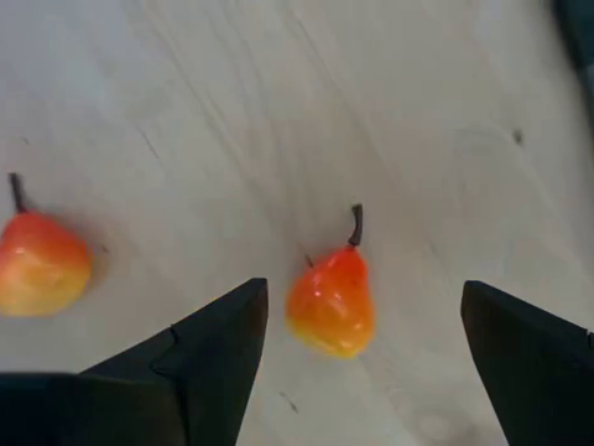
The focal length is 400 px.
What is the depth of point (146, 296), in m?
0.152
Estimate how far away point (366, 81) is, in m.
0.136
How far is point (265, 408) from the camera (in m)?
0.160
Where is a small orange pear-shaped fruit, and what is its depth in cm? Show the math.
Position in the image: (332, 301)
Edges: (291, 288), (367, 278)
Size in pixels = sqrt((367 - 291)^2 + (288 - 278)^2) = 77 px
True size ≈ 2.6 cm
Depth = focal length * true size / size in pixels = 400 * 2.6 / 77 = 13.5 cm
